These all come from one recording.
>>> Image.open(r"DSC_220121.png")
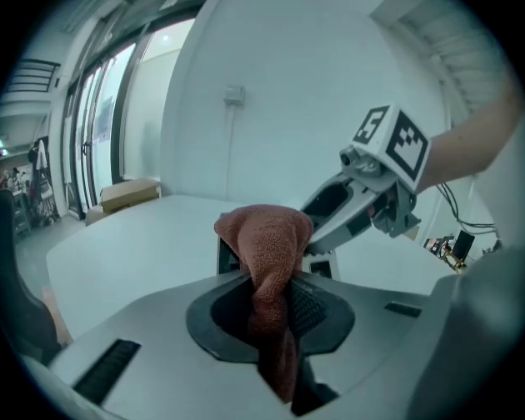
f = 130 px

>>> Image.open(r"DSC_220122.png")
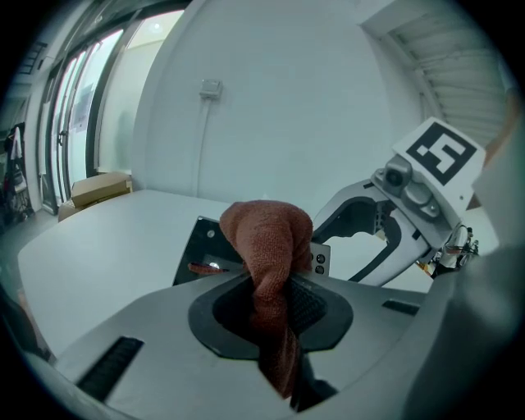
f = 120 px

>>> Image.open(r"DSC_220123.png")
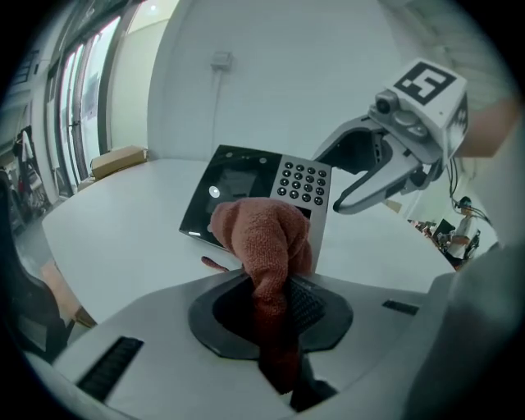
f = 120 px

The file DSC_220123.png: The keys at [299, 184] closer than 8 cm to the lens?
No.
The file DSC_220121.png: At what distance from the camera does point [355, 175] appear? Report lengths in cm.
14.1 cm or so.
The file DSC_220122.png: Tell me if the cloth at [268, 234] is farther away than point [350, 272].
No.
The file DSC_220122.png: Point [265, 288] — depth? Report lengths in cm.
About 7.8 cm.
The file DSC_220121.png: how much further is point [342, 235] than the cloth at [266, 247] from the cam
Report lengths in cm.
Around 3.2 cm, I think.
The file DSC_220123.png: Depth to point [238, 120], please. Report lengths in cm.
Somewhere near 49.3 cm.
